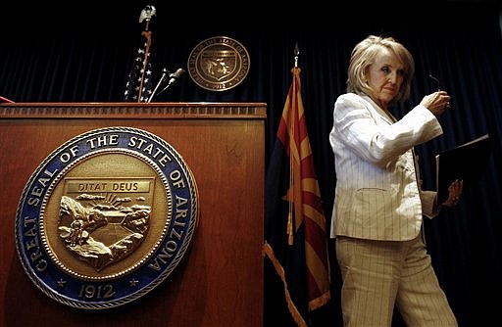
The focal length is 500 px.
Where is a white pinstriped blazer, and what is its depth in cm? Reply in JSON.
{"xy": [378, 169], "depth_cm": 203.8}
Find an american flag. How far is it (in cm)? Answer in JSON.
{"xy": [140, 72], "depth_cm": 312.6}
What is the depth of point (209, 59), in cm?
345.0
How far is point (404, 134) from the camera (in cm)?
191.9
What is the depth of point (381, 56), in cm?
230.2
